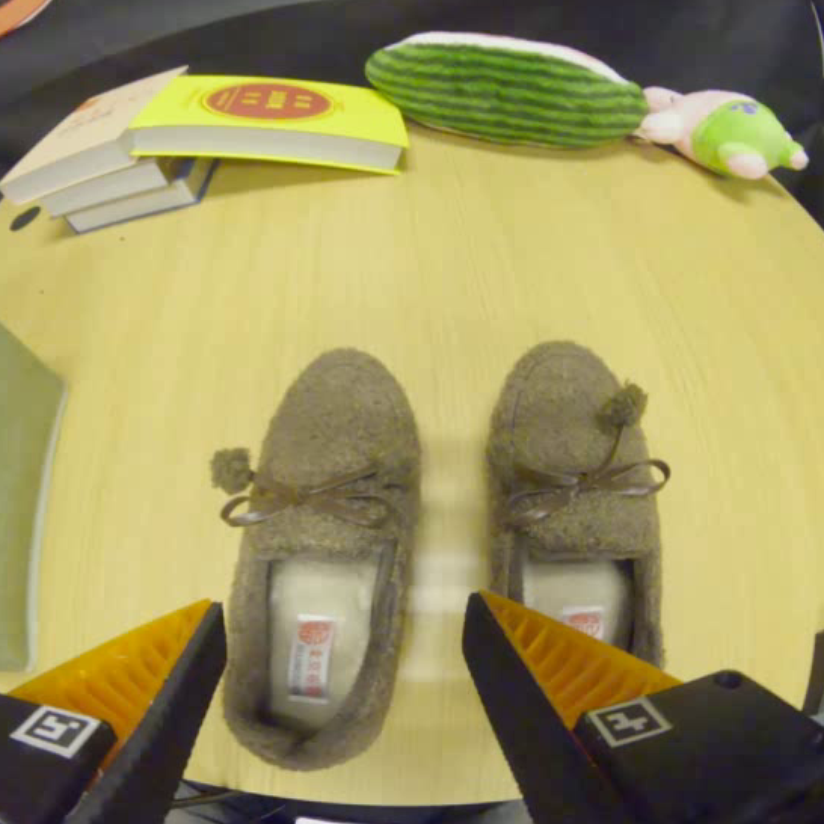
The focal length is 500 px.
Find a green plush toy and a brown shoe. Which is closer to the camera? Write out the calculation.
Green plush toy: pixel (498, 89), depth ~ 35.0 cm
Brown shoe: pixel (325, 512), depth ~ 21.0 cm
Compare the depths: 21.0 < 35.0
Answer: brown shoe
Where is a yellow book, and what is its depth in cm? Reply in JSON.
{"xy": [278, 119], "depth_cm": 38.7}
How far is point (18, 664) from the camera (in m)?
0.250
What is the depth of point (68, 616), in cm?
28.3
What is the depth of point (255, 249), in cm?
39.5
